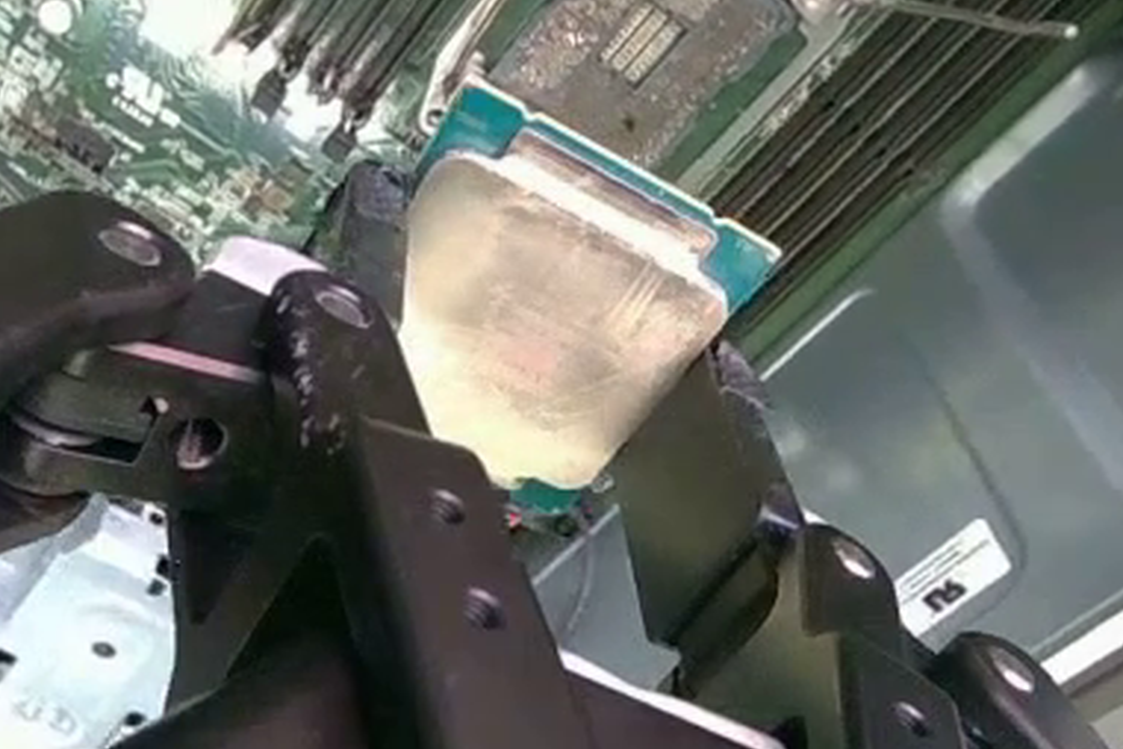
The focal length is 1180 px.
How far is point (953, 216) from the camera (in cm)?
30.7
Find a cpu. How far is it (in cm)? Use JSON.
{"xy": [552, 322], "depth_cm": 14.7}
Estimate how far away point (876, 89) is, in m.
0.294
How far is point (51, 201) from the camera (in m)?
0.103
